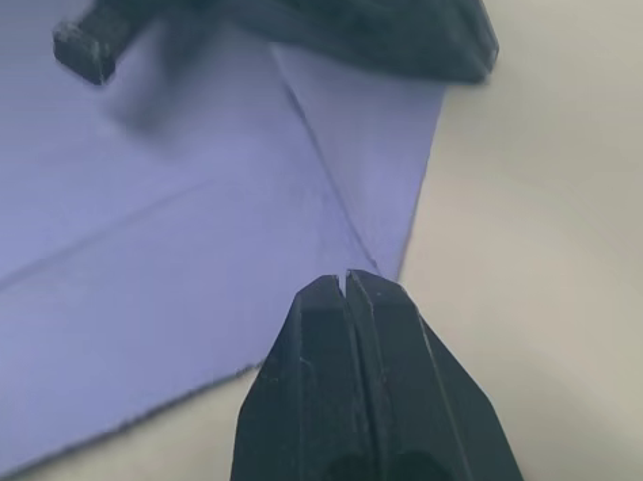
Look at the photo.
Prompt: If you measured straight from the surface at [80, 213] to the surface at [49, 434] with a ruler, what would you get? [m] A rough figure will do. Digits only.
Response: 0.05

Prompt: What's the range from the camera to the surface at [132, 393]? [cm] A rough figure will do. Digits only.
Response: 9

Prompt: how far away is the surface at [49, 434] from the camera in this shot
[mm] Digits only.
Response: 90

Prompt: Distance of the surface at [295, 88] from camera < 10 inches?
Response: Yes

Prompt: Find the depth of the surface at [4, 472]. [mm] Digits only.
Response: 91

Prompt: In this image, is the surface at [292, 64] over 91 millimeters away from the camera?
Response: Yes

